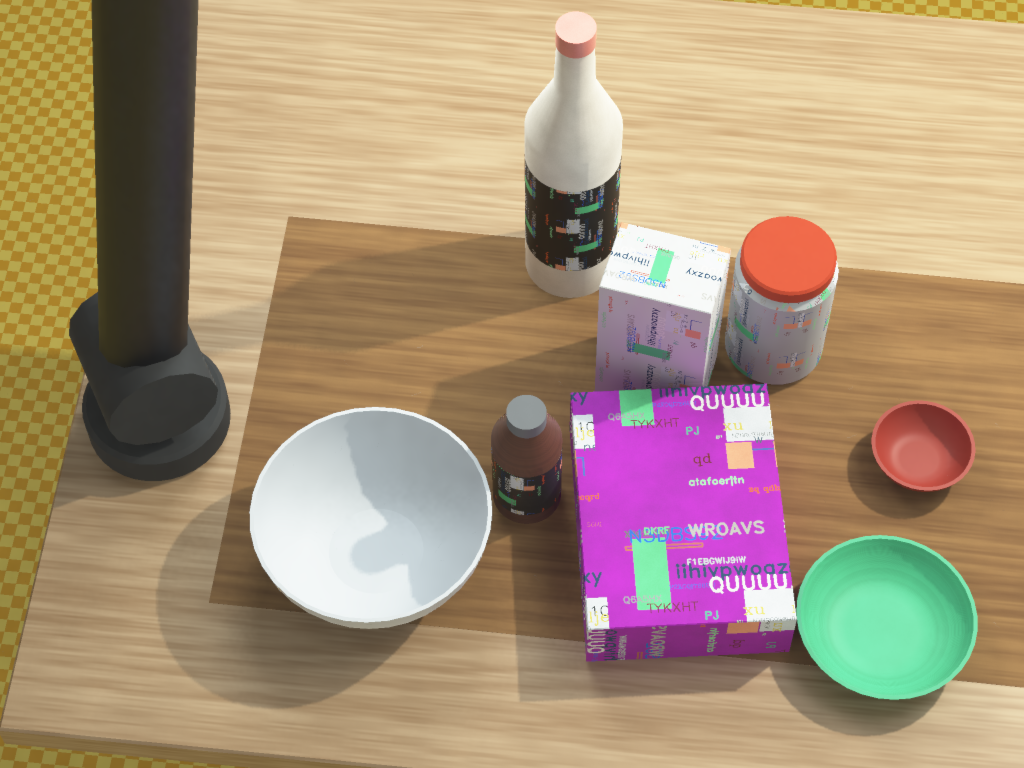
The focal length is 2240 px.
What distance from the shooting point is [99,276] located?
1617mm

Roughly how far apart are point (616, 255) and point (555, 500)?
0.200 metres

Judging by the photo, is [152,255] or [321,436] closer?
[152,255]

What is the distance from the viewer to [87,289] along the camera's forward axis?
271.4cm

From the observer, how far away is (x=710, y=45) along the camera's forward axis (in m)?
2.002

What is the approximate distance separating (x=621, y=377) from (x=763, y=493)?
0.523 feet

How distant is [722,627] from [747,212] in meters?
0.416

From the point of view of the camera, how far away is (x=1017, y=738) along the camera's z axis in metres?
1.661

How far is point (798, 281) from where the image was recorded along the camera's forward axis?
1.709 meters

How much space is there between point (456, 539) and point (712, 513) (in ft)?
0.654

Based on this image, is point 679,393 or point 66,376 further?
point 66,376

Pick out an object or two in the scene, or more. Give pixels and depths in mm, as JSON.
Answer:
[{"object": "bowl", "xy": [371, 517], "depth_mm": 1756}]

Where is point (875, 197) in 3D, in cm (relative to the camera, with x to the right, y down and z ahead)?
(31.1, -16.0, 191.5)

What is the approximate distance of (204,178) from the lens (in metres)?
1.931

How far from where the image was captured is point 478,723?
5.480 feet

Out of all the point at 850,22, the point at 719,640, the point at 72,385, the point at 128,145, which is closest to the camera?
the point at 128,145

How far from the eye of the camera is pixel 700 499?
1.699 meters

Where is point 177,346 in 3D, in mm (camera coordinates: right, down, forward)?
(-251, -28, 1679)
